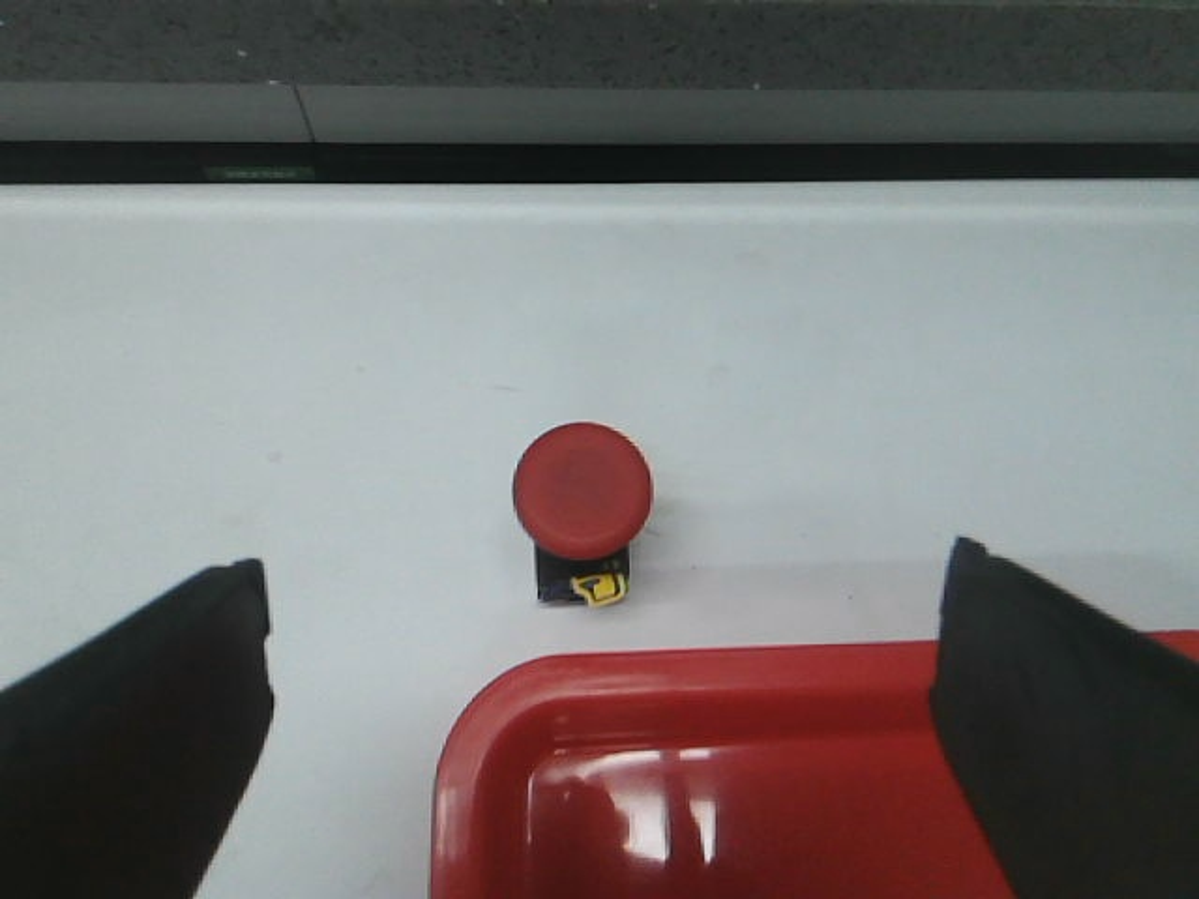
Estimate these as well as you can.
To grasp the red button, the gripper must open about 0.037m.
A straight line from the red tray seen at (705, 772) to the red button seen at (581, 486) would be 0.108m long.
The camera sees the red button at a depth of 0.251m.
